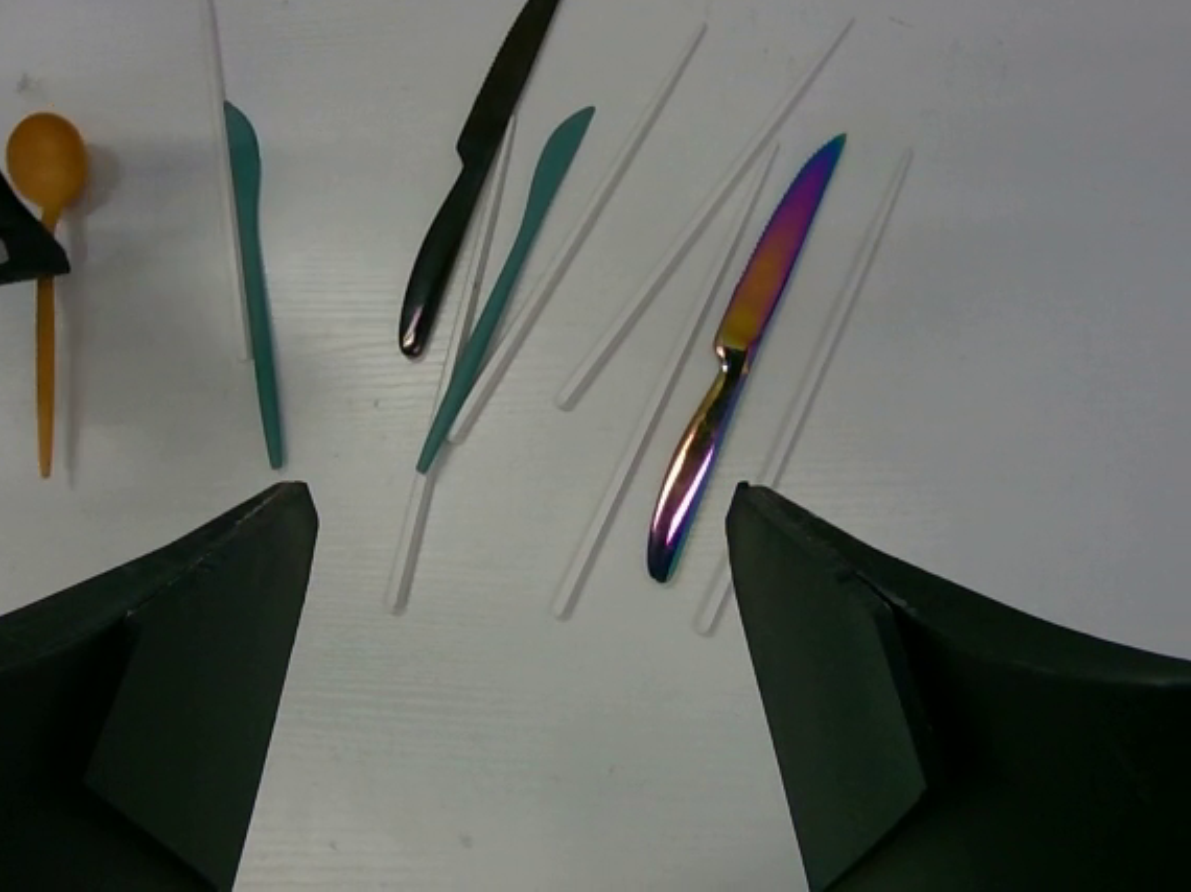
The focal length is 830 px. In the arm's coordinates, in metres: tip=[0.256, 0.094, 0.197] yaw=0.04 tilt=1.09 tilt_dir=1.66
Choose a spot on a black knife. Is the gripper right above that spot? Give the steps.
Black knife: pixel (477, 161)
Spot straight below the gripper: (567, 548)
Offset right in the image ≈ -0.039 m
Offset up in the image ≈ 0.177 m
Image right, in the arm's axes = (cos(yaw), sin(yaw)) = (cos(0.04), sin(0.04)) = (0.999, 0.040)
Image up, in the arm's axes = (-sin(yaw), cos(yaw)) = (-0.040, 0.999)
Move = offset right × image right + offset up × image up = -0.039 × (0.999, 0.040) + 0.177 × (-0.040, 0.999) = (-0.046, 0.175) m
Target = tip + move = (0.256, 0.094) + (-0.046, 0.175) = (0.210, 0.269) m
Distance to move = √((-0.046)² + 0.175²) = 0.181 m
Lined up (within 0.02 m)? 0.181 ≥ 0.02, so no
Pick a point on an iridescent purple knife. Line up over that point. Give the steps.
Iridescent purple knife: pixel (749, 339)
Spot straight below the gripper: (567, 548)
Offset right in the image ≈ 0.078 m
Offset up in the image ≈ 0.086 m
Image right, in the arm's axes = (cos(yaw), sin(yaw)) = (cos(0.04), sin(0.04)) = (0.999, 0.040)
Image up, in the arm's axes = (-sin(yaw), cos(yaw)) = (-0.040, 0.999)
Move = offset right × image right + offset up × image up = 0.078 × (0.999, 0.040) + 0.086 × (-0.040, 0.999) = (0.074, 0.089) m
Target = tip + move = (0.256, 0.094) + (0.074, 0.089) = (0.330, 0.183) m
Distance to move = √(0.074² + 0.089²) = 0.116 m
Lined up before moving (within 0.02 m)? 0.116 ≥ 0.02, so no
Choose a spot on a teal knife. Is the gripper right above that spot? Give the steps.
Teal knife: pixel (251, 287)
Spot straight below the gripper: (567, 548)
Offset right in the image ≈ -0.144 m
Offset up in the image ≈ 0.121 m
Image right, in the arm's axes = (cos(yaw), sin(yaw)) = (cos(0.04), sin(0.04)) = (0.999, 0.040)
Image up, in the arm's axes = (-sin(yaw), cos(yaw)) = (-0.040, 0.999)
Move = offset right × image right + offset up × image up = -0.144 × (0.999, 0.040) + 0.121 × (-0.040, 0.999) = (-0.149, 0.115) m
Target = tip + move = (0.256, 0.094) + (-0.149, 0.115) = (0.107, 0.209) m
Distance to move = √((-0.149)² + 0.115²) = 0.188 m
Lined up (within 0.02 m)? 0.188 ≥ 0.02, so no
